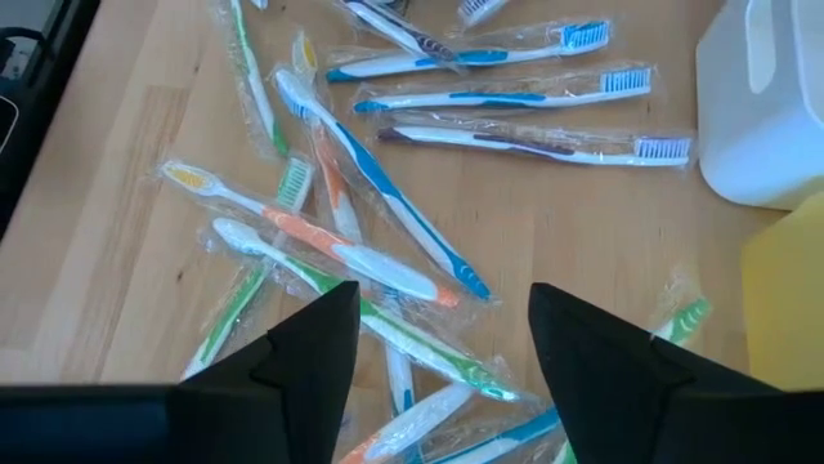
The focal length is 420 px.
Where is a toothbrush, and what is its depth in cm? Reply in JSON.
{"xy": [299, 98], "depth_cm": 25.6}
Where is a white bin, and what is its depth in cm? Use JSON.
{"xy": [760, 56], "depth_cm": 20.0}
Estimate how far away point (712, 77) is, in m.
0.243
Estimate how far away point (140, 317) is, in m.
0.242
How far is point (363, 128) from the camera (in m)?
0.265
